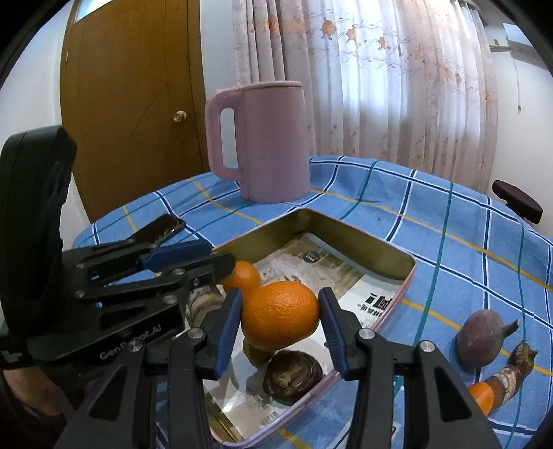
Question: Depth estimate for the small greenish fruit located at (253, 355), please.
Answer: Approximately 137 mm

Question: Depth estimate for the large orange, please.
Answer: Approximately 98 mm

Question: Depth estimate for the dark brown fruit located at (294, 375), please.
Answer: Approximately 109 mm

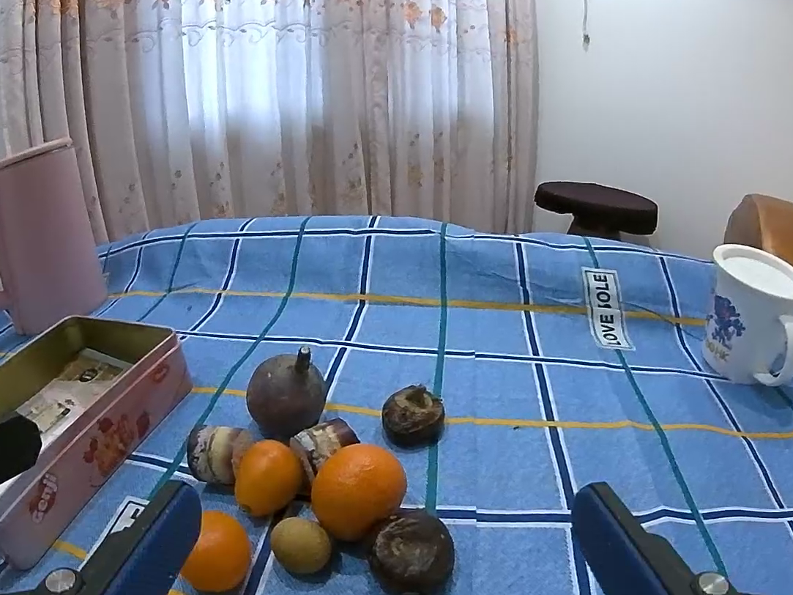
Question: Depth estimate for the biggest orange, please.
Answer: Approximately 190 mm

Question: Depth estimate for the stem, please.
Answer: Approximately 255 mm

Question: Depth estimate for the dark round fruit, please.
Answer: Approximately 177 mm

